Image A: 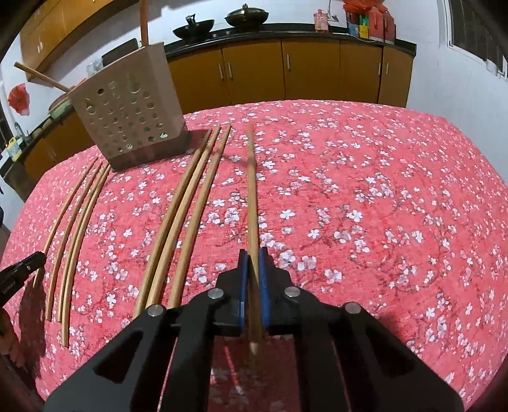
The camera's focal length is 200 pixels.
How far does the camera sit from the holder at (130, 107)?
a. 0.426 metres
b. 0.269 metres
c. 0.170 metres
c. 0.170 metres
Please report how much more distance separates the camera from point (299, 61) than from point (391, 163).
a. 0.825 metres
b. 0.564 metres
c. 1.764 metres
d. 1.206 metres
a. 0.825 metres
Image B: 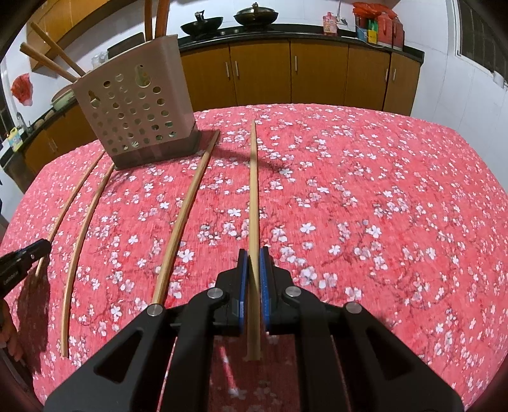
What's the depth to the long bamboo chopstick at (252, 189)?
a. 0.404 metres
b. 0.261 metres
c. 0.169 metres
c. 0.169 metres
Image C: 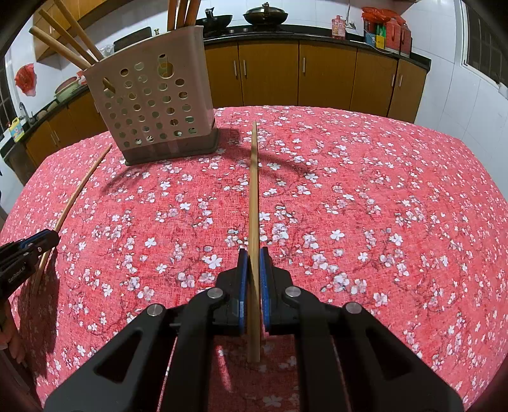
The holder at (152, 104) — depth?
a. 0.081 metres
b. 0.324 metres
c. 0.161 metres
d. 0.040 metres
c. 0.161 metres
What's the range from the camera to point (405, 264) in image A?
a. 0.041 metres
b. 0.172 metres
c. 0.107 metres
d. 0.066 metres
c. 0.107 metres
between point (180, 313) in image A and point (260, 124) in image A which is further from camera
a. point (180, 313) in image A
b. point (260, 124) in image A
b. point (260, 124) in image A
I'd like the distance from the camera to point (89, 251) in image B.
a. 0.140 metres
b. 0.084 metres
a. 0.140 metres
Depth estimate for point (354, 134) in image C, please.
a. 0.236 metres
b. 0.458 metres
a. 0.236 metres
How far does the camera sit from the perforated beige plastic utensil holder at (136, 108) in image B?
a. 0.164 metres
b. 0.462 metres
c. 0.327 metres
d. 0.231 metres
a. 0.164 metres
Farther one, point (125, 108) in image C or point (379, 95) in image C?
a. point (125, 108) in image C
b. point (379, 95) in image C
b. point (379, 95) in image C
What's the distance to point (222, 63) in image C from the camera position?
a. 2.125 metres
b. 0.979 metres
b. 0.979 metres
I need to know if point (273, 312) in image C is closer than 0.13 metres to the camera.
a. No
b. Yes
b. Yes
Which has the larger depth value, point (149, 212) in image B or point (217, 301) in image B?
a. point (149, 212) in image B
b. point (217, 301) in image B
a. point (149, 212) in image B
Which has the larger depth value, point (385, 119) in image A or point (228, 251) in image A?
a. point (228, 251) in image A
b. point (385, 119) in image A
b. point (385, 119) in image A
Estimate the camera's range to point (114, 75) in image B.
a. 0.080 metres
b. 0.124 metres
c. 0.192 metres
b. 0.124 metres
